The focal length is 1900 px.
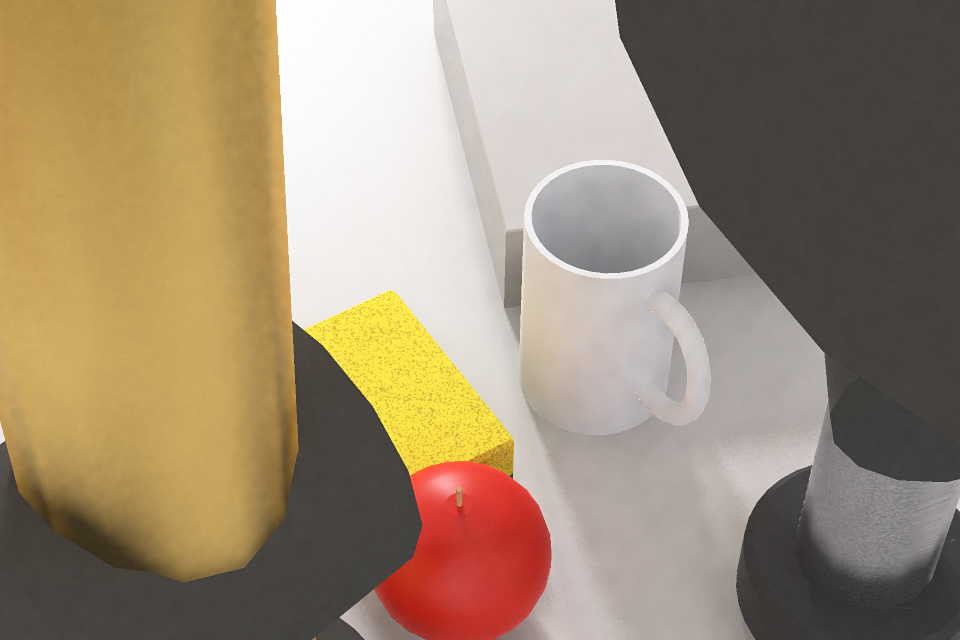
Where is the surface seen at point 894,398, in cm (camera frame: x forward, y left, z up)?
(23.7, -5.2, -1.0)

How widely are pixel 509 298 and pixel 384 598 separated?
0.634 feet

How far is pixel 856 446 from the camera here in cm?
65.2

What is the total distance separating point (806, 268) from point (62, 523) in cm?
34.6

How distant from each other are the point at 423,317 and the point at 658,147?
13.7 cm

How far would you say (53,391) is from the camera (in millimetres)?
482

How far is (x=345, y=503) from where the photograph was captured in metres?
0.582

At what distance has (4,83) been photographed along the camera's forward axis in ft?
1.291

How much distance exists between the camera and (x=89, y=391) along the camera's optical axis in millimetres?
477

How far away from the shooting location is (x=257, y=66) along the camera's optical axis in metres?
0.424

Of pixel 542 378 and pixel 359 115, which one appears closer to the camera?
pixel 542 378

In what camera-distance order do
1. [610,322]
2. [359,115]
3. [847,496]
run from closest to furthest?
1. [847,496]
2. [610,322]
3. [359,115]

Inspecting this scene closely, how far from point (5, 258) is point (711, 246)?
1.641ft

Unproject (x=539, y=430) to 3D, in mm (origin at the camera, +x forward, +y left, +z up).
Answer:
(853, -27, -50)

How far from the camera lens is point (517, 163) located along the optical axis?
2.910 feet

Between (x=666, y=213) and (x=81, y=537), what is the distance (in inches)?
13.92

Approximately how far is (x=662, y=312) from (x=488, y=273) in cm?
15.2

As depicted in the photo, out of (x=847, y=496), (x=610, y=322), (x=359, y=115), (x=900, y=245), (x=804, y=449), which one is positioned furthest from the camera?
(x=359, y=115)

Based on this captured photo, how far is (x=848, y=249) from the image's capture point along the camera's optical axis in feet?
0.748

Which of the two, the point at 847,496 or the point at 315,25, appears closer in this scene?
the point at 847,496

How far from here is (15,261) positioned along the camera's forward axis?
0.443 metres

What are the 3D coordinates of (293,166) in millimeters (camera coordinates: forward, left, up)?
(961, 95, 78)
